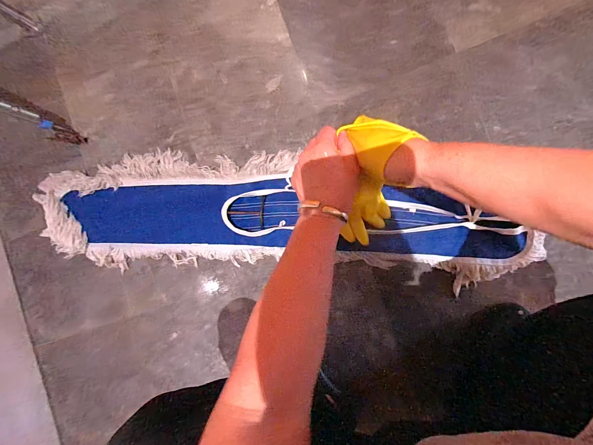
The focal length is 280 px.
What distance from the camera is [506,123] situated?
54.5 cm

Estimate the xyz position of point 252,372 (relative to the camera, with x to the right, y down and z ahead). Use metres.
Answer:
(-0.040, 0.135, 0.254)

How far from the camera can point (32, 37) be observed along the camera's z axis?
694mm

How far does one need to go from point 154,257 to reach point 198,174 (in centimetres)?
22.3

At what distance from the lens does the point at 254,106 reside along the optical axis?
2.055ft

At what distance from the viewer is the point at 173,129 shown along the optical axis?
661 mm

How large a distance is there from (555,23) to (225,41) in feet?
2.137

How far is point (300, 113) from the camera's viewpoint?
2.005 feet

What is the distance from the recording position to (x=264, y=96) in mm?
622

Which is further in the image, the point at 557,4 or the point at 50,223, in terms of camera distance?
the point at 50,223

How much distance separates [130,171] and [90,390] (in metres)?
0.550

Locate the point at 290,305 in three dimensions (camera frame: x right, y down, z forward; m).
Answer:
(-0.006, 0.087, 0.296)

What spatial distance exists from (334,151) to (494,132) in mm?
418

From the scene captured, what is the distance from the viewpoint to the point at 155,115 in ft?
2.176

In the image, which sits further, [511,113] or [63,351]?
[63,351]

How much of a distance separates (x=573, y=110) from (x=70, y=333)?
1207mm

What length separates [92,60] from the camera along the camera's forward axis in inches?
26.58

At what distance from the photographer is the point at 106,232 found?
25.91 inches

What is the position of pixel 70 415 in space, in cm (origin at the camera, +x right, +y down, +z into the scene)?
(-57.1, 48.7, 70.7)

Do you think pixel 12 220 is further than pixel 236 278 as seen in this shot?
Yes

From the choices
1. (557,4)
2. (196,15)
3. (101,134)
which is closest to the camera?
(557,4)

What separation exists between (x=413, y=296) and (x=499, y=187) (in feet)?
1.286

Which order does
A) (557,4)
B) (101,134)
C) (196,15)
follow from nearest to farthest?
(557,4)
(196,15)
(101,134)
